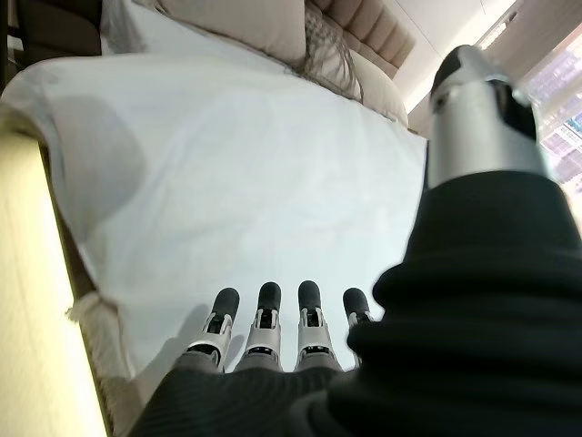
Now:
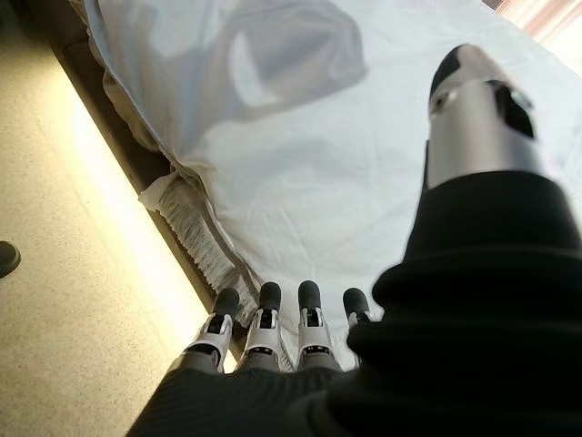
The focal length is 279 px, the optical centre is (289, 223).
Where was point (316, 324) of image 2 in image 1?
on the gripper
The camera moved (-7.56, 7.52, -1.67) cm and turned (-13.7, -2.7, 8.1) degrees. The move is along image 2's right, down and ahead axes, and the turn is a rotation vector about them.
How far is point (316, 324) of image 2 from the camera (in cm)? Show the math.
Match in image 1: it moves with the camera, so can't triangulate
Depth ≈ 12.2 cm
